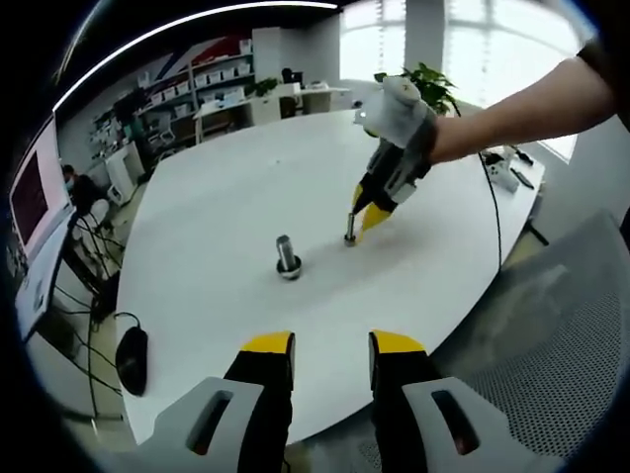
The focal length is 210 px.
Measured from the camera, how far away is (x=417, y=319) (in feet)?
0.771

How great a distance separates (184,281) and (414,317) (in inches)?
14.20

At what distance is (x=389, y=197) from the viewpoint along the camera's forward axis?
0.823ft

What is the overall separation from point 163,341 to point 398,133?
410mm

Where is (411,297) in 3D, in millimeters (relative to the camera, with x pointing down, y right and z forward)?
(84, 133, 259)

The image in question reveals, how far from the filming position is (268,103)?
2340 mm

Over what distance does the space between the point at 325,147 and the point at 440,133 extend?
50.8 cm

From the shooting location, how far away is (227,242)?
0.359 m

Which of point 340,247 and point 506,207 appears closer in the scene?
point 340,247

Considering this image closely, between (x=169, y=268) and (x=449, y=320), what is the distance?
0.470 meters

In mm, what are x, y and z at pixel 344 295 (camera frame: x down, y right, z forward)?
(79, 40, 273)

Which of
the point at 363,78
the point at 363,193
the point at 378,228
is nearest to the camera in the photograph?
the point at 363,193

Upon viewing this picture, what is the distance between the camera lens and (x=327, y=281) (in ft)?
0.952

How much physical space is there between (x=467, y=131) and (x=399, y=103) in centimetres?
9.5

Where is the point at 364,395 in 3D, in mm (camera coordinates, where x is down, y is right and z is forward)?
(174, 51, 176)

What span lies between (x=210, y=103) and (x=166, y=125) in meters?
1.639

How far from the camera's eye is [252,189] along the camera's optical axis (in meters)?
0.484

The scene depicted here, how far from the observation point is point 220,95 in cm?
352.4

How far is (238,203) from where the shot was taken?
1.467 feet

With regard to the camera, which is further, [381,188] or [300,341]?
[381,188]

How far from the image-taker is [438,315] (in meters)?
0.234

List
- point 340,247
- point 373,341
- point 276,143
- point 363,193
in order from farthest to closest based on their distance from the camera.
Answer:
1. point 276,143
2. point 340,247
3. point 363,193
4. point 373,341
